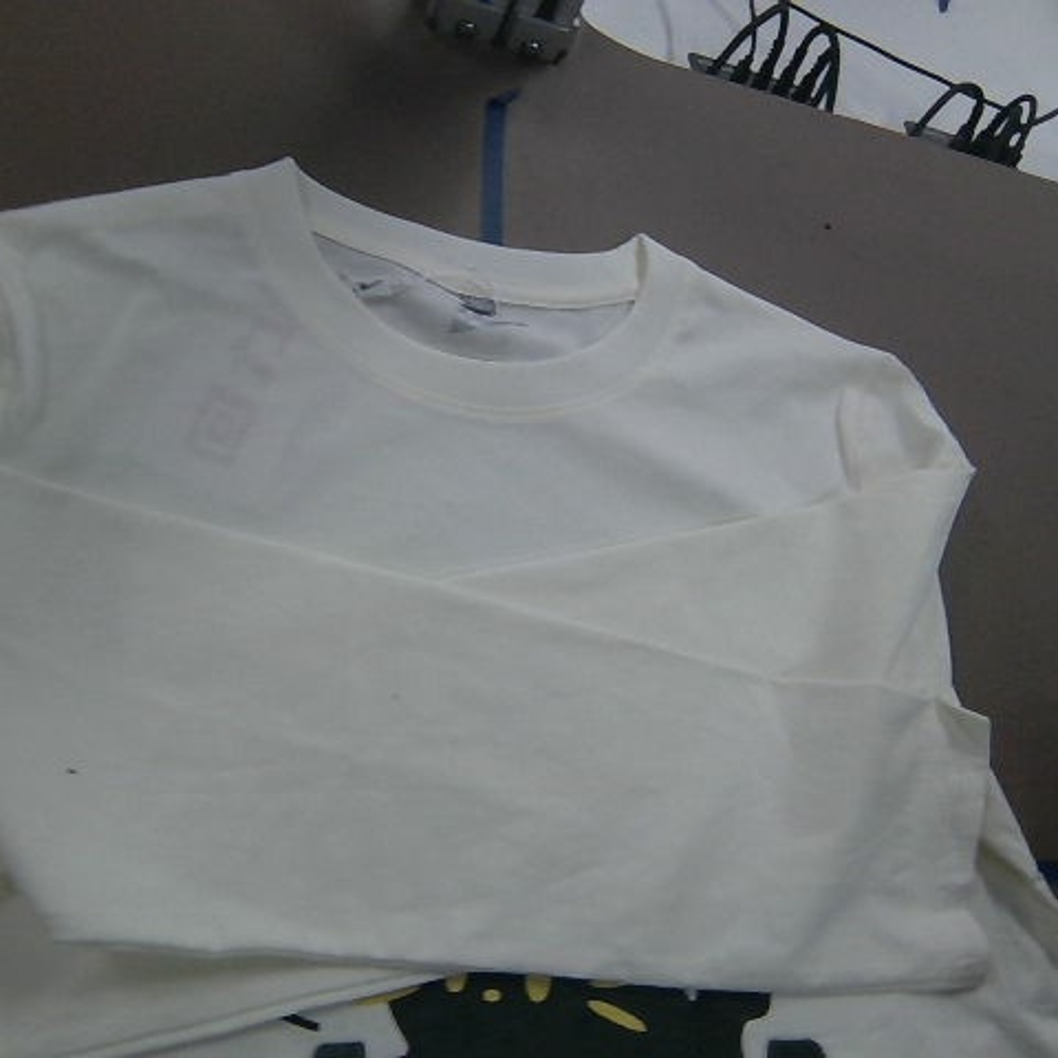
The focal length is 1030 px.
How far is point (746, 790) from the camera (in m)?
0.410
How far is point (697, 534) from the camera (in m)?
0.446
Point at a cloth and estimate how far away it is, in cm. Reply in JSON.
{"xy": [378, 600], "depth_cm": 38.6}
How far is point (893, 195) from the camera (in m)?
0.561
